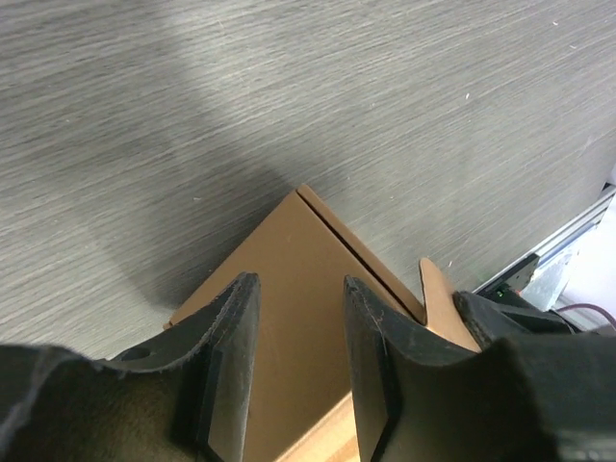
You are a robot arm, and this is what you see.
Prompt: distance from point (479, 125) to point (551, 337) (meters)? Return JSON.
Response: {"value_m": 0.308}

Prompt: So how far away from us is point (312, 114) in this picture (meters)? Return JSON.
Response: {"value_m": 0.209}

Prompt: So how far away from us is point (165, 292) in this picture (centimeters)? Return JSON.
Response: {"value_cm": 21.7}

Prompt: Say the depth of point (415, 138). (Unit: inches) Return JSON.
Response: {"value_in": 10.5}

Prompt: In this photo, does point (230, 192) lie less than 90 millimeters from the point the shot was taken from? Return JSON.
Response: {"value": false}

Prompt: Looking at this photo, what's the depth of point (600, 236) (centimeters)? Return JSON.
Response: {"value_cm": 67.6}

